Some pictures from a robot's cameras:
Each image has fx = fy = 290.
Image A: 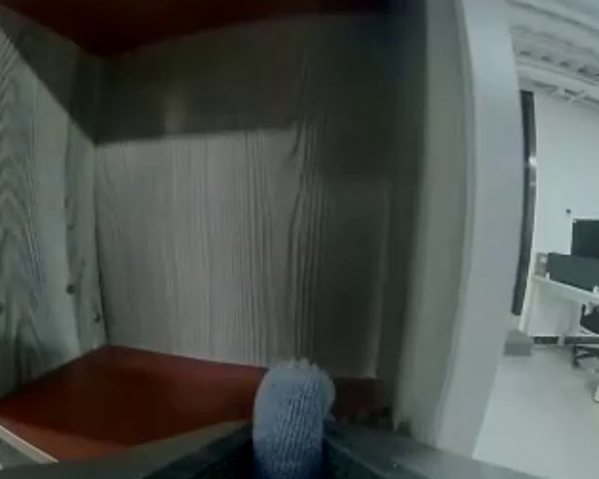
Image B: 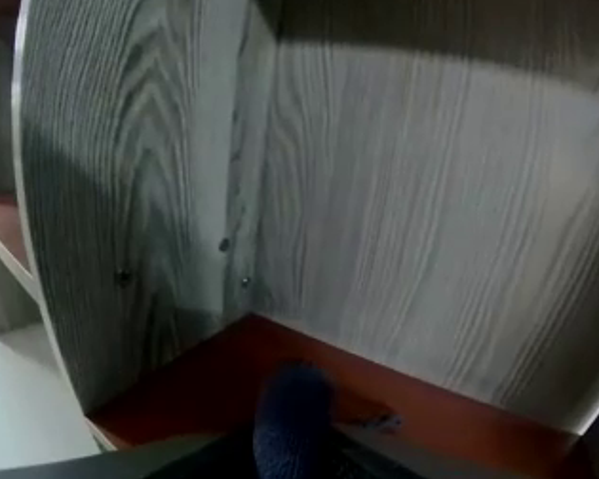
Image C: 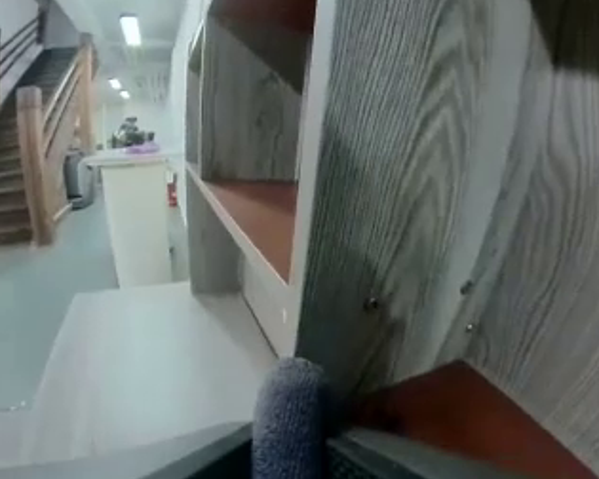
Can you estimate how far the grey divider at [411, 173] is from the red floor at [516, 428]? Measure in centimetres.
Close to 15.0 centimetres.
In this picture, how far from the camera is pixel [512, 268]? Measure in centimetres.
It's about 14.6 centimetres away.
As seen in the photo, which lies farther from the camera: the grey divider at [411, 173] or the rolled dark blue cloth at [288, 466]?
My answer is the grey divider.
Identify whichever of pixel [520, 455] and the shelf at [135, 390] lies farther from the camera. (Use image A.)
Pixel [520, 455], by depth.
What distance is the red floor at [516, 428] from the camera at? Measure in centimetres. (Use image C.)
Somewhere near 11.6 centimetres.
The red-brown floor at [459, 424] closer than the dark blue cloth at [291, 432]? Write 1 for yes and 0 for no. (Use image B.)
0
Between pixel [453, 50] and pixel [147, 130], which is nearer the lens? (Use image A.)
Pixel [453, 50] is nearer the lens.
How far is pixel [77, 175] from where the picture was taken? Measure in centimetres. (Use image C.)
About 266.2 centimetres from the camera.
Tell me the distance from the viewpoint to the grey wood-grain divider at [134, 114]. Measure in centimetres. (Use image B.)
Approximately 9.6 centimetres.
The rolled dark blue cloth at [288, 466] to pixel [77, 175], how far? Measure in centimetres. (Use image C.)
It comes to 363.7 centimetres.
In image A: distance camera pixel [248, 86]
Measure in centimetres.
Looks like 19.8 centimetres.
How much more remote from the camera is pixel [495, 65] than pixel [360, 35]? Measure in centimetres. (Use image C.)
2.5 centimetres farther.
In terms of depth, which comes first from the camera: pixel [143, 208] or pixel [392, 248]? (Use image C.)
Pixel [392, 248] sits closer.
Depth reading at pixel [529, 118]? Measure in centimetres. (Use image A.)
243.0 centimetres.
